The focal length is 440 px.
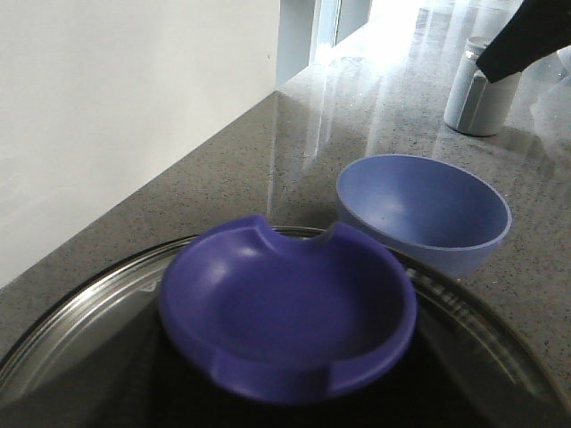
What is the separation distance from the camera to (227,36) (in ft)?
1.86

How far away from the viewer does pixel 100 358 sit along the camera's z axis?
0.279 feet

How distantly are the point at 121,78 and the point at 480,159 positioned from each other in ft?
1.52

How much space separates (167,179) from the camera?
1.602ft

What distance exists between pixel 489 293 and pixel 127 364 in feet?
1.19

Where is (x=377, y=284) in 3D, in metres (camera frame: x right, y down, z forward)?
(0.024, 0.023, 0.114)

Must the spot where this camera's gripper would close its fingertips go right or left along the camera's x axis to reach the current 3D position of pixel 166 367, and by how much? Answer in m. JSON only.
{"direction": "left", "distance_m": 0.028}

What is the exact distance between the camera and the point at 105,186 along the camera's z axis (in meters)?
0.42

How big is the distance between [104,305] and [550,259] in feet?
1.39

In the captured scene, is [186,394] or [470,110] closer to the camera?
[186,394]

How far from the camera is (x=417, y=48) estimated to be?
1.05 metres

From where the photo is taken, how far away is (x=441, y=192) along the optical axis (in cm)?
44.5

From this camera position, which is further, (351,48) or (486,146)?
(351,48)

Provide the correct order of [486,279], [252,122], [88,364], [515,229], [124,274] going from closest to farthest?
[88,364] → [124,274] → [486,279] → [515,229] → [252,122]

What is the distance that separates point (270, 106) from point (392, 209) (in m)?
0.32

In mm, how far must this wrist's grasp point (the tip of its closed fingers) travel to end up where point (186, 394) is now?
40

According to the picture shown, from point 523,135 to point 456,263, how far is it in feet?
1.40

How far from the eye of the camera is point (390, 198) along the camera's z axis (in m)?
0.45

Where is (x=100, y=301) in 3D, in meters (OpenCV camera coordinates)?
(-0.068, 0.039, 0.162)

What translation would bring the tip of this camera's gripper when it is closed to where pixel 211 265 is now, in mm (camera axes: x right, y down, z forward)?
(-20, -15, 1)

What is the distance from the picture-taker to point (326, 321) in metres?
0.11

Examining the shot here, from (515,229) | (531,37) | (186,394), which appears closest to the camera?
(186,394)

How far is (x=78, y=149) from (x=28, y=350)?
0.26 meters

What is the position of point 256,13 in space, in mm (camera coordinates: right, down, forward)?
(-42, -257, 624)

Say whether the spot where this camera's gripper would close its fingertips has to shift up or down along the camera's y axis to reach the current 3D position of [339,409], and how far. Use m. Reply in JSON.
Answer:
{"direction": "down", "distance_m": 0.022}

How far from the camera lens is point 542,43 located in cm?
30.6

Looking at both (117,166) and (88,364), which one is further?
(117,166)
